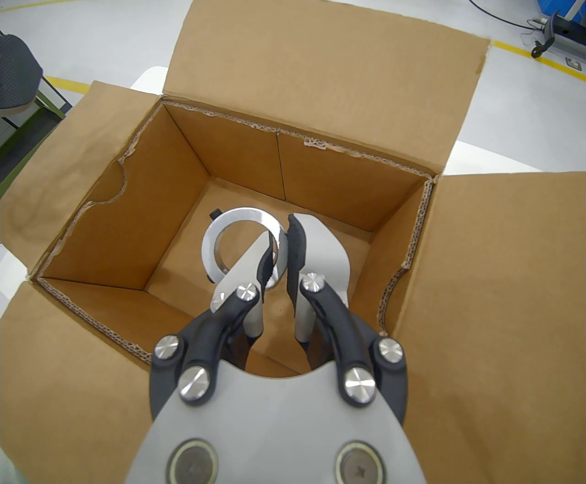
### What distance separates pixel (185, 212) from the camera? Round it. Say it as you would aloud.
Thirty-four centimetres.

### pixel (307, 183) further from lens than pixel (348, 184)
Yes.

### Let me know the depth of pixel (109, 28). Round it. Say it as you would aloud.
One hundred seventy-nine centimetres.

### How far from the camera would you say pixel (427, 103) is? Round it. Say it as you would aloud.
Seventeen centimetres.

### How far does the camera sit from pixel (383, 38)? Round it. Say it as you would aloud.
Eighteen centimetres.

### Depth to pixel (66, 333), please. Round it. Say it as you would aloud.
Sixteen centimetres.

